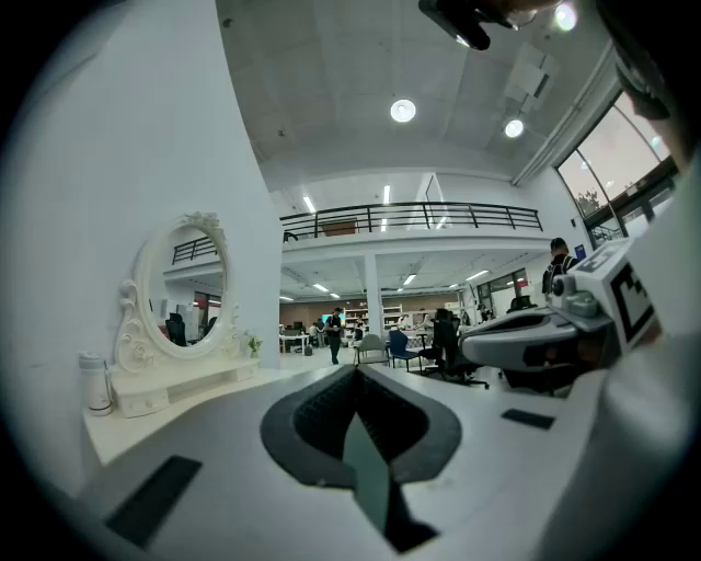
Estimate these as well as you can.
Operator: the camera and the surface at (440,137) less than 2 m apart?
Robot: no
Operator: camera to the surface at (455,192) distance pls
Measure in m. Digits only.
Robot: 3.81
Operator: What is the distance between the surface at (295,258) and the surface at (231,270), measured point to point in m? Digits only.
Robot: 2.73
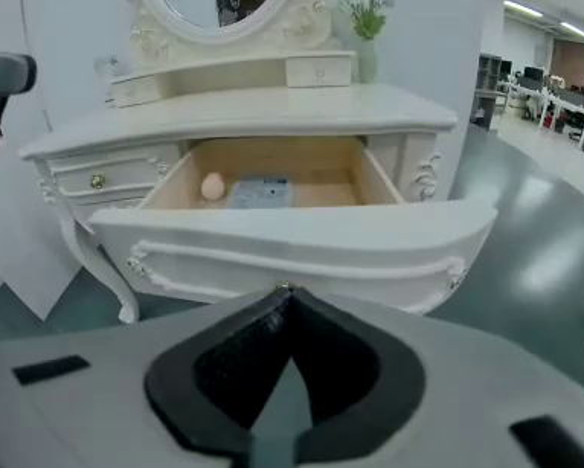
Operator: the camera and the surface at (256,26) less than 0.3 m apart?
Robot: no
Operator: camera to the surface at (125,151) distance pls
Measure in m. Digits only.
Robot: 0.36
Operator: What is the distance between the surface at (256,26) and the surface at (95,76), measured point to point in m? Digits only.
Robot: 0.59
